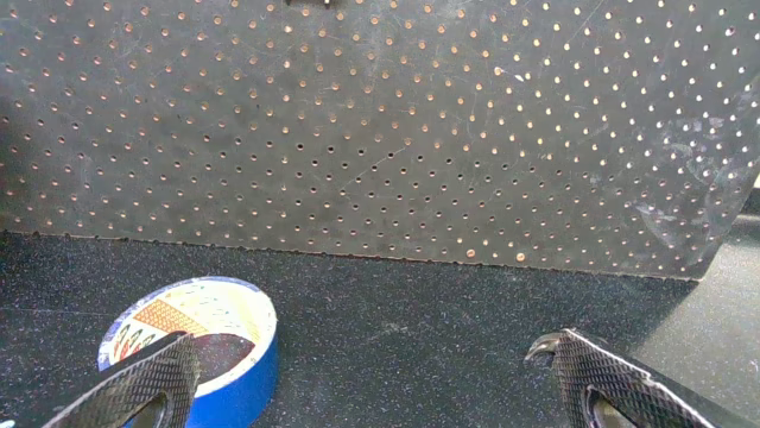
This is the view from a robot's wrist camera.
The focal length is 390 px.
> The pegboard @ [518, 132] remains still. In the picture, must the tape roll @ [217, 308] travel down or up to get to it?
up
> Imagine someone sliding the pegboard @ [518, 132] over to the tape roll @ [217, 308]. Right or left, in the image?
left
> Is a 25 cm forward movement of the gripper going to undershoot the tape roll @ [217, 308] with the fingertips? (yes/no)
no
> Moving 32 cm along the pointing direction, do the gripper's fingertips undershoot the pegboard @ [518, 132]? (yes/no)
no
